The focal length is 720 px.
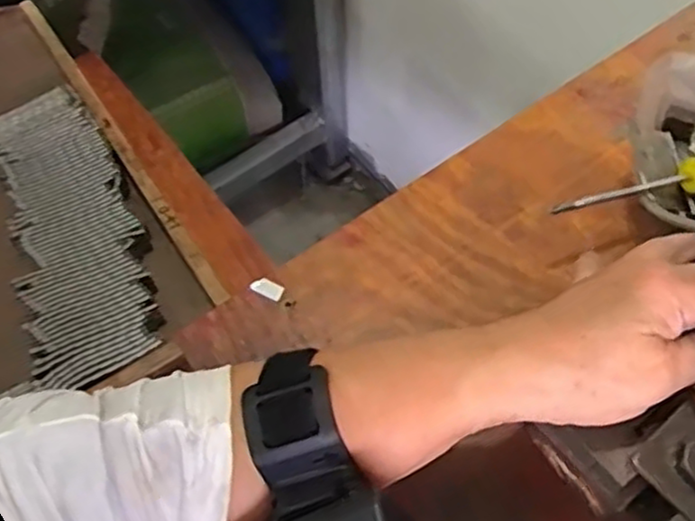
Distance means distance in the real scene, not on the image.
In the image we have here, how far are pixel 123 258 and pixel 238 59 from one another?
2.574 feet

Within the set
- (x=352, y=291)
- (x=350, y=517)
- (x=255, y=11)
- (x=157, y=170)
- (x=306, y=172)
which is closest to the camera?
(x=350, y=517)

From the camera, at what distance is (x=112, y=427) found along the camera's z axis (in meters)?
0.286

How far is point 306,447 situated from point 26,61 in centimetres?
52.4

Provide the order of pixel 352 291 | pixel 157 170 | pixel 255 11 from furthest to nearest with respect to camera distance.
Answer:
pixel 255 11, pixel 157 170, pixel 352 291

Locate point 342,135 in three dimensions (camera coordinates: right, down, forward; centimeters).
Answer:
(-1.0, -23.4, 134.2)

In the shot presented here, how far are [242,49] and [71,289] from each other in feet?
2.719

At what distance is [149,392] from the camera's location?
12.03 inches

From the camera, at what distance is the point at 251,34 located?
4.092 ft

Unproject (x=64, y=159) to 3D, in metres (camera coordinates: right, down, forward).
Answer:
(-0.216, -0.077, 0.560)

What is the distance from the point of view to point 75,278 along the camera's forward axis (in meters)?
0.505

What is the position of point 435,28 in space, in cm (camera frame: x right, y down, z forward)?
(12.0, -31.4, 96.3)

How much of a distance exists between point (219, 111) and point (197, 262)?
74.2cm

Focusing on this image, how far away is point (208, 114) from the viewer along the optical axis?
3.933 ft

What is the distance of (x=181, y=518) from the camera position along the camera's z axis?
0.929 feet

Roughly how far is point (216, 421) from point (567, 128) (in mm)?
324

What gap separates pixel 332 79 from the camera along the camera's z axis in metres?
1.211

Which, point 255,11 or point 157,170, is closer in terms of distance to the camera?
point 157,170

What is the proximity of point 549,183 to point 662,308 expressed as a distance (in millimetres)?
212

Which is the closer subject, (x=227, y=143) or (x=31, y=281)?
(x=31, y=281)

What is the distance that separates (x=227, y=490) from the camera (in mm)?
282

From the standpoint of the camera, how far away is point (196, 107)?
1.180 m

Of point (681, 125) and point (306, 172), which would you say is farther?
point (306, 172)
